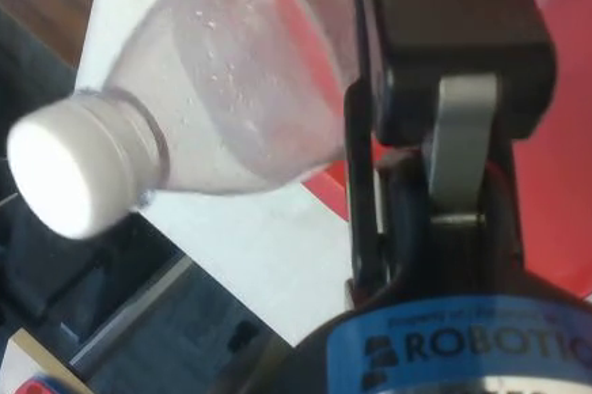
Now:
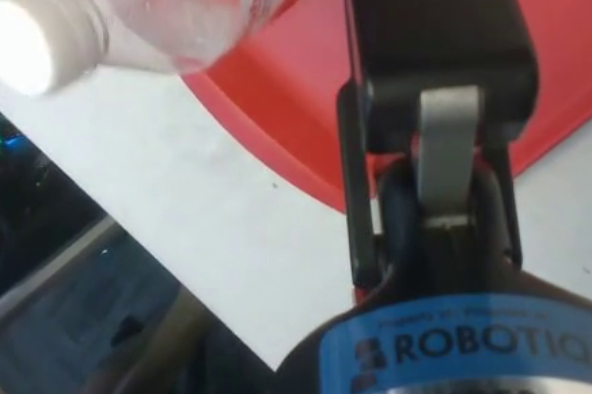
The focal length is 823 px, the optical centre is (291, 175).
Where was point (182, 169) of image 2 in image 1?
[273, 224]
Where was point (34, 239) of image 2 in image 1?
[143, 257]
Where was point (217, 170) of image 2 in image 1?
[310, 226]
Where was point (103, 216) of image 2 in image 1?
hidden
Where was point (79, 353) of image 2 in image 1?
[198, 356]
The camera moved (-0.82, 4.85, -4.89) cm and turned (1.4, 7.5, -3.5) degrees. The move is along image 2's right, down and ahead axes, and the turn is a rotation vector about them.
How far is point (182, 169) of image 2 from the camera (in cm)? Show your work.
In image 1: (273, 224)
Lens distortion: small
Corrected for the turn = (273, 224) rotated by (-1.4, -7.5, 3.5) degrees = (161, 240)
Shift in y = 240 − 169 = 71 px
Pixels from centre = 240 − 175 = 65 px
Depth = (focal length × move down − pixels from centre × move ahead) ÷ shift = (823 × 4.85 − 65 × (-4.89)) ÷ 71 = (3991.55 − (-317.85)) ÷ 71 = 4309.4 ÷ 71 = 60.7 cm
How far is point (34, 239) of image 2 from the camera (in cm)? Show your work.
In image 1: (143, 257)
Lens distortion: small
Corrected for the turn = (143, 257) rotated by (-1.4, -7.5, 3.5) degrees = (22, 268)
Shift in y = 268 − 239 = 29 px
Pixels from centre = 268 − 175 = 93 px
Depth = (focal length × move down − pixels from centre × move ahead) ÷ shift = (823 × 4.85 − 93 × (-4.89)) ÷ 29 = (3991.55 − (-454.77)) ÷ 29 = 4446.32 ÷ 29 = 153.3 cm
